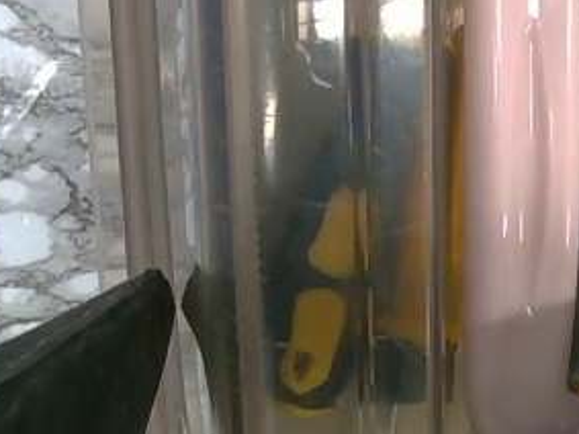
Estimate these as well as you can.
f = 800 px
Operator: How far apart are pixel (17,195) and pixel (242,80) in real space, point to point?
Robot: around 0.210 m
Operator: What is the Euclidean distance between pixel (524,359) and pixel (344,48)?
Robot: around 0.059 m
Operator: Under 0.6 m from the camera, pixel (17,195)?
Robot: yes
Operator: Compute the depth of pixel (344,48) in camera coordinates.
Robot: around 0.130 m
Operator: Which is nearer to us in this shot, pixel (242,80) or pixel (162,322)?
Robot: pixel (242,80)
